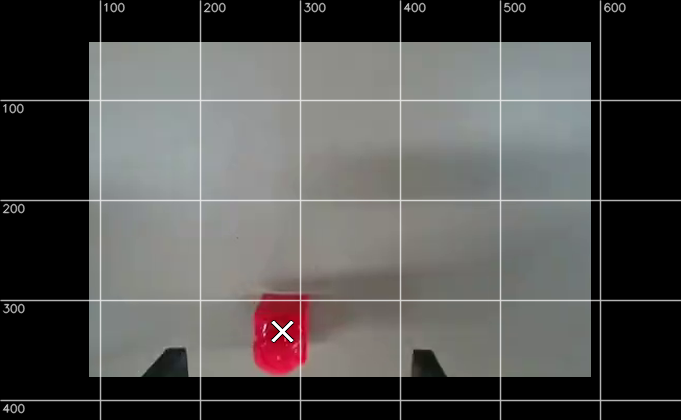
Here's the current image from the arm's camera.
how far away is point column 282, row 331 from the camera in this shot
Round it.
That's 23 centimeters.
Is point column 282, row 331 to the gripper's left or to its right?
My answer: left.
